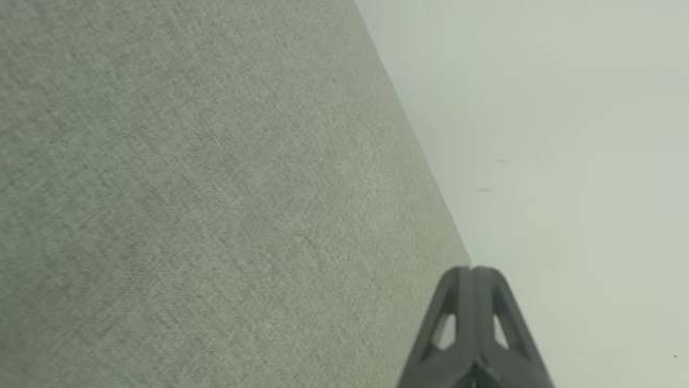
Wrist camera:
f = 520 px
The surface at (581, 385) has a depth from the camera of 0.787 m.
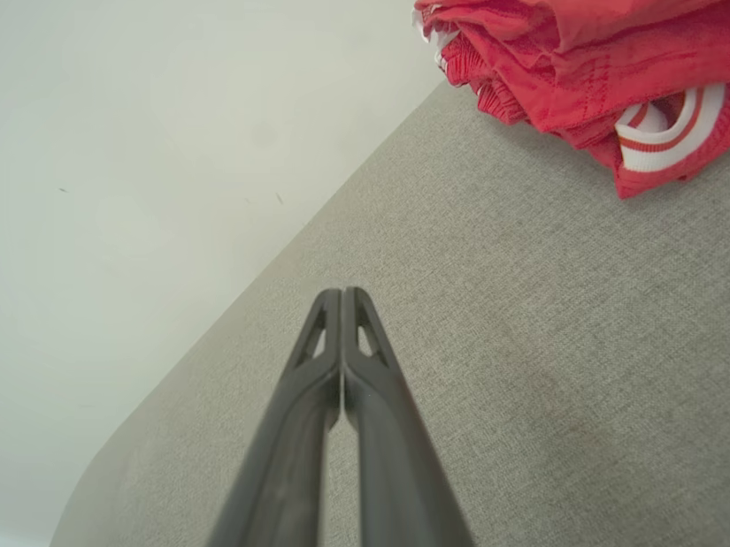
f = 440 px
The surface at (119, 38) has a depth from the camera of 0.543 m.
